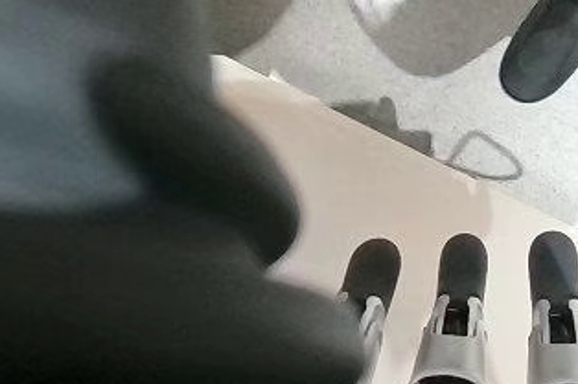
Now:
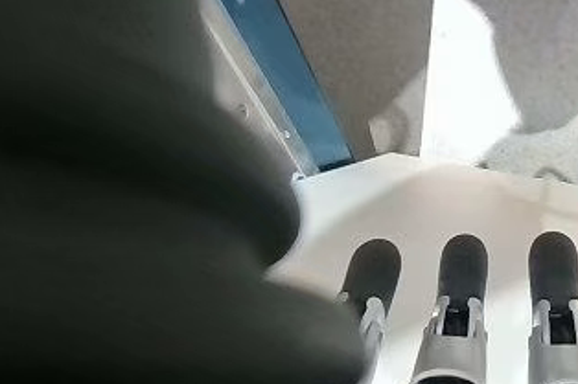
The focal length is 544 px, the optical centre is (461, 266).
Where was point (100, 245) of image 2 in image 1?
on the gripper
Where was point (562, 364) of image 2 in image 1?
on the gripper
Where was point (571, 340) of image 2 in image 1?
on the gripper
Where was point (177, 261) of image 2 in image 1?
on the gripper
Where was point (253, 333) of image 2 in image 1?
on the gripper
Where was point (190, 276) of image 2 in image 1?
on the gripper
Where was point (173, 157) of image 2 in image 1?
on the gripper
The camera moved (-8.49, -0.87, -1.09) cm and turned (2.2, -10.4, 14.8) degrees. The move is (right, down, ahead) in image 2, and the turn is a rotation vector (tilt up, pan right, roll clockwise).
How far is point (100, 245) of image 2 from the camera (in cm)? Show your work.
Same point in image 1: it moves with the camera, so can't triangulate
Estimated depth ~ 5.1 cm
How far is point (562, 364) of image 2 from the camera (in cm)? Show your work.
Same point in image 1: it moves with the camera, so can't triangulate
Estimated depth ~ 10.1 cm
